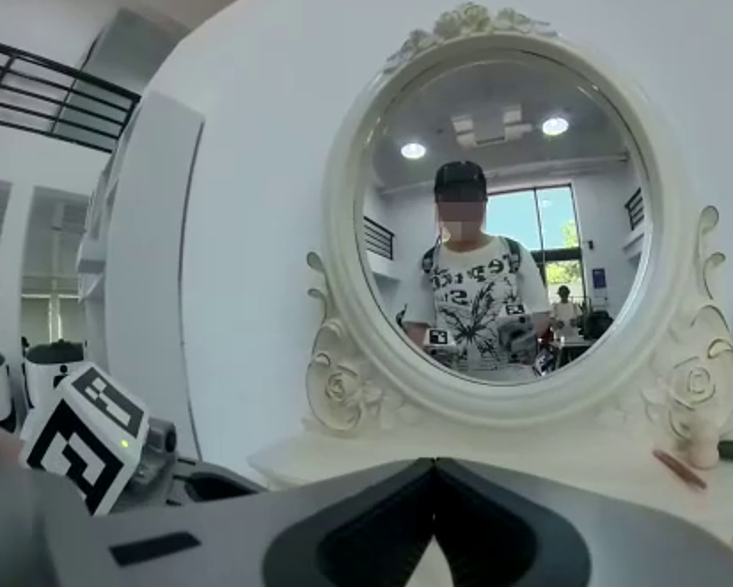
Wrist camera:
Is the camera more than 26 cm away from the spot at pixel column 556, row 190? Format: JSON
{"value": true}
What's the camera's distance to the spot at pixel column 657, row 273? [cm] Format: JSON
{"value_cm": 20.3}
please estimate depth for the spot at pixel column 638, row 109
[cm] Format: JSON
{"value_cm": 21.3}
The spot at pixel column 572, row 204: more than 14 cm from the lens or not? Format: JSON
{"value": true}
What's the distance between the spot at pixel column 336, row 337 and the spot at pixel column 638, row 109? [cm] Format: JSON
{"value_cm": 57.2}
